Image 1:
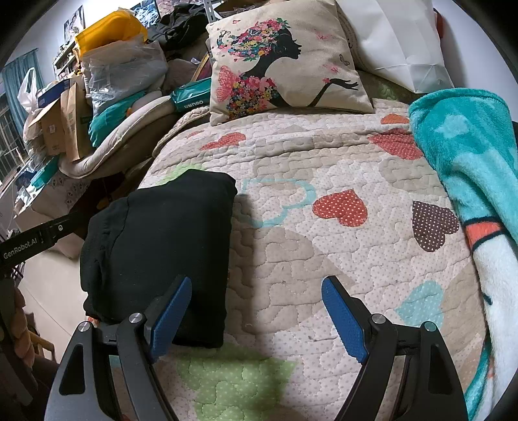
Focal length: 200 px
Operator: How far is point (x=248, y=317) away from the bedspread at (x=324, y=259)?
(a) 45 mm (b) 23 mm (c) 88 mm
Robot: c
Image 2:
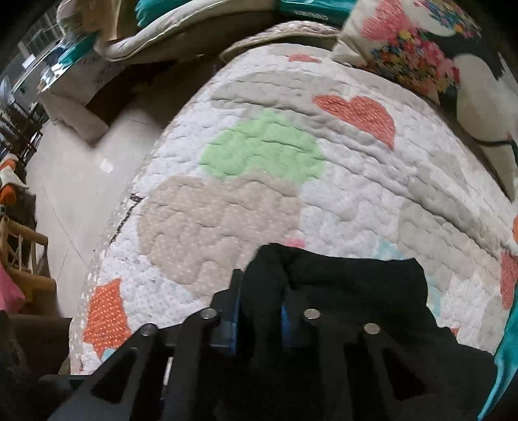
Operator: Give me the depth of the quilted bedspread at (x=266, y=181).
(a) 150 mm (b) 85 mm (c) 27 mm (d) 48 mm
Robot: a
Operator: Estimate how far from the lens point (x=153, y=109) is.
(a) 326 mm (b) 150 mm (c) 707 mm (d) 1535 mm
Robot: c
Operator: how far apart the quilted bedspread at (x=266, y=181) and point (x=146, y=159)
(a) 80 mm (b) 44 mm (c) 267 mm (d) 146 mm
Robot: d
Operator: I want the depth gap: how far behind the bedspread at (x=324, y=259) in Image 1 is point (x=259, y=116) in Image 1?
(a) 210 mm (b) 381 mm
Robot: a
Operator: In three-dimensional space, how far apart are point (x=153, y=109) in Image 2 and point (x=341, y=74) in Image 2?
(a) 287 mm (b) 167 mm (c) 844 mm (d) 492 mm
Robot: c
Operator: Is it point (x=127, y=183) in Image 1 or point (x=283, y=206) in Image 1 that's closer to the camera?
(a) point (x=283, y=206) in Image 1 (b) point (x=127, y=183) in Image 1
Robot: a
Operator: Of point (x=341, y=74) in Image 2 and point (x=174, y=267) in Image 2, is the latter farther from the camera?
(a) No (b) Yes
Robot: a
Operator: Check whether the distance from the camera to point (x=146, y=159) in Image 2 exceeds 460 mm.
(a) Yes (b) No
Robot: b
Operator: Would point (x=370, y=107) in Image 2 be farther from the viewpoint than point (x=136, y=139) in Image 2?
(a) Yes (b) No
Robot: b
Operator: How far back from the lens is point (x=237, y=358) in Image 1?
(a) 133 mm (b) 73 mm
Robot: a
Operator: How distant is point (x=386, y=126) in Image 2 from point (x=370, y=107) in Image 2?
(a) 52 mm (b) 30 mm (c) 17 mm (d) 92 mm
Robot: b
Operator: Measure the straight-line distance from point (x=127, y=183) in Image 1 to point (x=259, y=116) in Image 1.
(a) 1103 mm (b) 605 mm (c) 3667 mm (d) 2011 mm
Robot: a
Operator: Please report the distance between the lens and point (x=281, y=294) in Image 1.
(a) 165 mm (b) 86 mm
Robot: a
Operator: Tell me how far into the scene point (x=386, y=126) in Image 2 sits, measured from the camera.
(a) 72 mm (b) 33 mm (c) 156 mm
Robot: c
